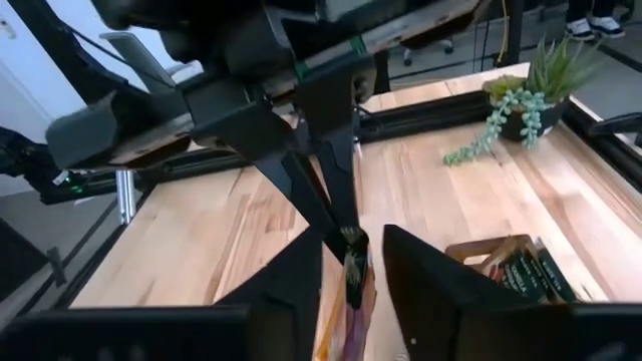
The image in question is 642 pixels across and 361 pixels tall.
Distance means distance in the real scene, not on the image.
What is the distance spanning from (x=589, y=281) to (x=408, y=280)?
0.315 meters

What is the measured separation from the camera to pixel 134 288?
0.442 m

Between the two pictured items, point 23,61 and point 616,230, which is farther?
point 23,61

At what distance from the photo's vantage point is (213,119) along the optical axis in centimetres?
12.2

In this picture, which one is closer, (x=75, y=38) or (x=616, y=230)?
(x=616, y=230)

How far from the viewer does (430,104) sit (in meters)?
0.582

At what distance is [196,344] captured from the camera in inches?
1.38

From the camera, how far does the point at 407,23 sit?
127 mm

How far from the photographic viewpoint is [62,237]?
7.201 ft

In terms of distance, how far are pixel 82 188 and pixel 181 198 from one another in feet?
0.911

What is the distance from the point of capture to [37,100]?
7.866 ft

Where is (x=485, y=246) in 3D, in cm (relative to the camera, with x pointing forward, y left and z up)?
(27.2, -13.3, -5.5)

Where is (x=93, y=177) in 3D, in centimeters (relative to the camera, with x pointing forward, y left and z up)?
(70.0, 50.6, 0.6)

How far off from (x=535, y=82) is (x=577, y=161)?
11.5cm

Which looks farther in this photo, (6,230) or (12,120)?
(12,120)

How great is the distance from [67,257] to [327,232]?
251.5cm

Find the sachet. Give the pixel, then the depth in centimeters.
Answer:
(356,329), 10.2 centimeters

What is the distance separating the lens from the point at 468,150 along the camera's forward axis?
0.472m
